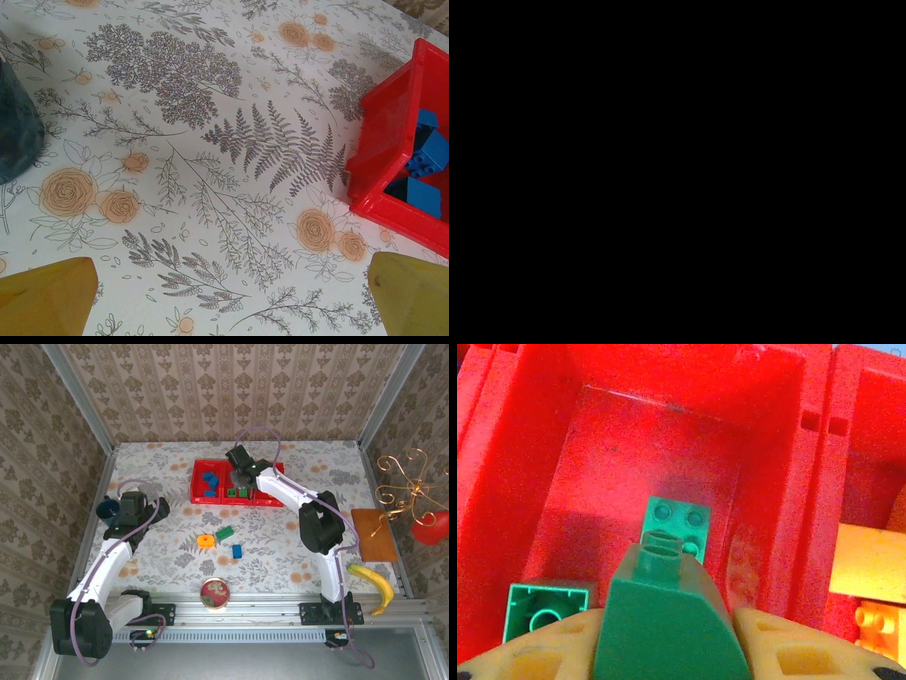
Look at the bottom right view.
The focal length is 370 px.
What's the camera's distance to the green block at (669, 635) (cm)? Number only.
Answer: 6.7
